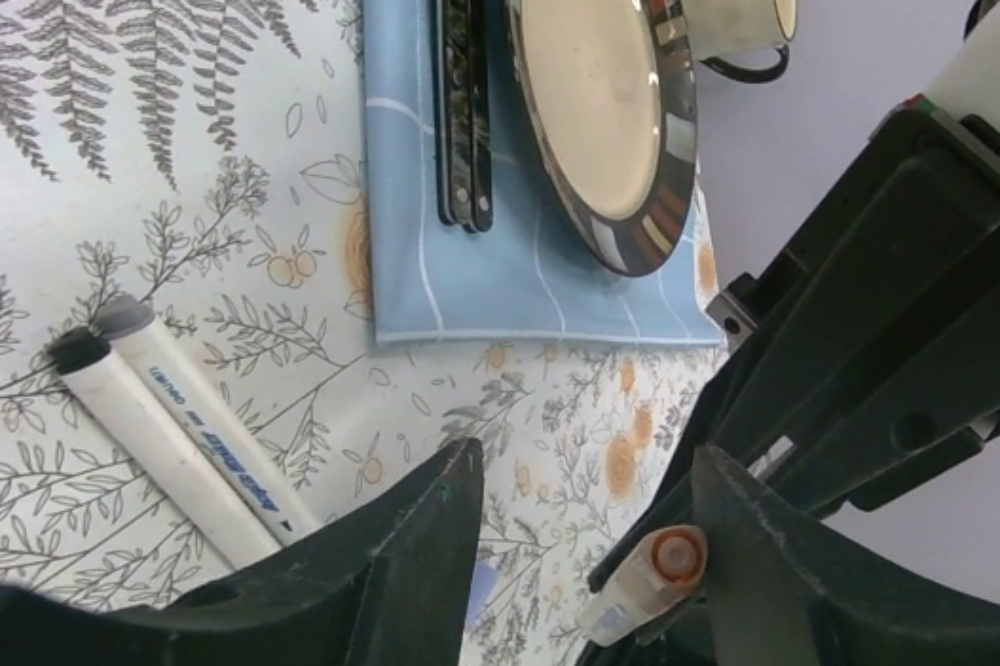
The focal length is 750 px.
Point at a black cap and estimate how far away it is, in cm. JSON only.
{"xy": [78, 350], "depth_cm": 17.2}
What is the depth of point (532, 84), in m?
0.345
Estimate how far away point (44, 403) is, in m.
0.171
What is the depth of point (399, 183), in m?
0.268
